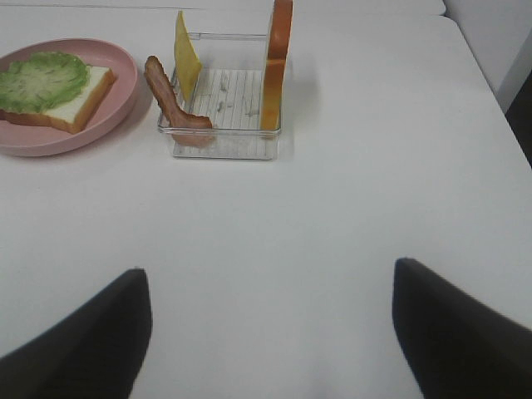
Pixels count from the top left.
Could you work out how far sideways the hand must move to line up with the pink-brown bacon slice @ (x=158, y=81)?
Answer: 0.106 m left.
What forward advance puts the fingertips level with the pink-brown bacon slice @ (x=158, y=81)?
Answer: 0.350 m.
